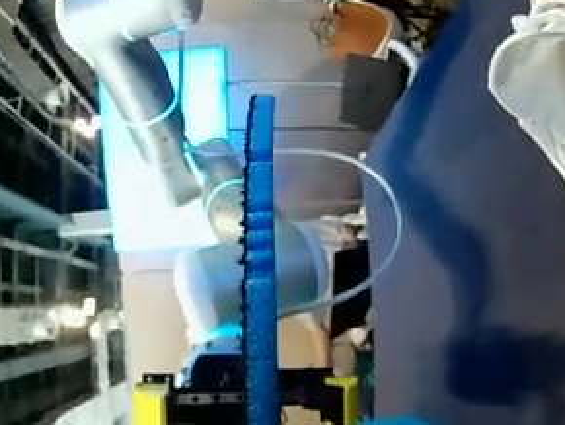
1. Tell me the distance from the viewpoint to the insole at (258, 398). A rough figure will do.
Somewhere near 8 centimeters.
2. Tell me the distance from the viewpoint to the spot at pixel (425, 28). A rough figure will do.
Somewhere near 211 centimeters.
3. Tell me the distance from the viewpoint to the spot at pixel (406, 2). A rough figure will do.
Somewhere near 219 centimeters.
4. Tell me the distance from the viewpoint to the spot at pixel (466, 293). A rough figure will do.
Somewhere near 55 centimeters.
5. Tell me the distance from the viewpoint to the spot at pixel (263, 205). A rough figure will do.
Somewhere near 9 centimeters.
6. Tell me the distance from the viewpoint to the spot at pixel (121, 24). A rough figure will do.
Somewhere near 46 centimeters.
